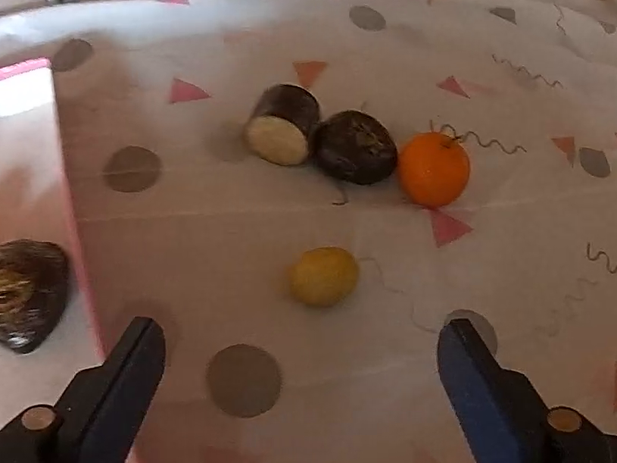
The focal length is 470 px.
Q: Is the measured width of the orange at x=432, y=165 above 0.02 m? Answer in JSON.
A: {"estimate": true}
Q: which way should the orange at x=432, y=165 move sideways to be horizontally centered in the image? one word please. Answer in JSON.
A: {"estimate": "left"}
